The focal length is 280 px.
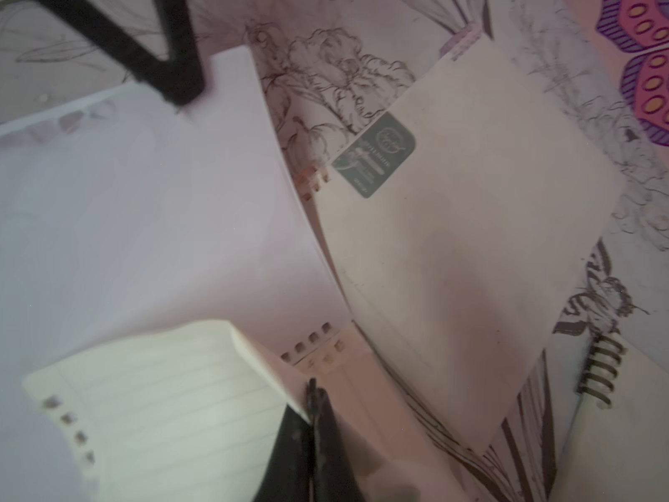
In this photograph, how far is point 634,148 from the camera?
0.292 metres

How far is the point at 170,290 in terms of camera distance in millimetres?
124

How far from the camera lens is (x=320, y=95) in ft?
0.699

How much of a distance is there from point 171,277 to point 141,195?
1.43 inches

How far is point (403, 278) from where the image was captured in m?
0.190

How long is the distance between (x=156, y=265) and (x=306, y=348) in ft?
0.293

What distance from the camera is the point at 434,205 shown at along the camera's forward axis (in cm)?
20.8

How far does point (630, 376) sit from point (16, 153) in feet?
1.238

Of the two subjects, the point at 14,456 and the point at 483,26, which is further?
the point at 483,26

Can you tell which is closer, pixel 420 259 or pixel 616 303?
pixel 420 259

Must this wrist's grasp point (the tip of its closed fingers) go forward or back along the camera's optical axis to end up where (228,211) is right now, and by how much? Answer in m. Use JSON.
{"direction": "forward", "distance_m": 0.037}

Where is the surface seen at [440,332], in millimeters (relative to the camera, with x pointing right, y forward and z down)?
(67, 189, 49)

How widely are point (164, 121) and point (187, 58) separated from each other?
0.024m

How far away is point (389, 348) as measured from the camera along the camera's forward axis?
7.02 inches

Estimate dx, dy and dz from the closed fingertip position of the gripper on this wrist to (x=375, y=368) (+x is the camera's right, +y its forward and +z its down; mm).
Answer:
(33, 79, 17)

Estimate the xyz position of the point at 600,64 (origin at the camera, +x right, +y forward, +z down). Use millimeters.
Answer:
(268, 312, -177)

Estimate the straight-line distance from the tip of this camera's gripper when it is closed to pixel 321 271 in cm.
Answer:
8.5

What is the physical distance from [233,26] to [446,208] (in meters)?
0.205

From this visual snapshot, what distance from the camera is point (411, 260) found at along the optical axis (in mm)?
194

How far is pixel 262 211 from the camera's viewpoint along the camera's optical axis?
14.4cm

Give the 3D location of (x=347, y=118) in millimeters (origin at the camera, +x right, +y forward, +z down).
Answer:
(9, 215, -94)

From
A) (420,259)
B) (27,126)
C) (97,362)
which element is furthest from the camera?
(420,259)

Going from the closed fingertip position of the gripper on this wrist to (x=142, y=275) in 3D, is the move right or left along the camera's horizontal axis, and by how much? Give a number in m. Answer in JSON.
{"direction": "left", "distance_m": 0.077}

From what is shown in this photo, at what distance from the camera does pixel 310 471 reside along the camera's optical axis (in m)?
0.070

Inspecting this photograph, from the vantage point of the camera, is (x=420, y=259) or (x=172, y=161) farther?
(x=420, y=259)

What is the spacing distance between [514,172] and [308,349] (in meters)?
0.209

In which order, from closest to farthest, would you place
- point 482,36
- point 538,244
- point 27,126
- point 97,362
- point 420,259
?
point 27,126
point 97,362
point 420,259
point 538,244
point 482,36
